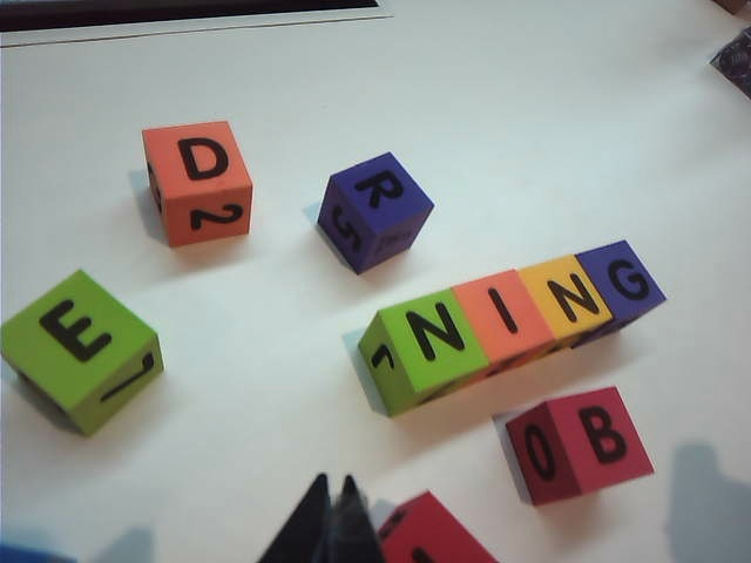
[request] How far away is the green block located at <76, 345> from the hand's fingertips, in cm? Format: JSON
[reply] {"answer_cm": 19.9}
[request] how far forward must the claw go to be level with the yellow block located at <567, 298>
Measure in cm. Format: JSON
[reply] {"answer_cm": 22.8}
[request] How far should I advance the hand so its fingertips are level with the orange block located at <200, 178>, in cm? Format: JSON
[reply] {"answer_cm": 23.1}
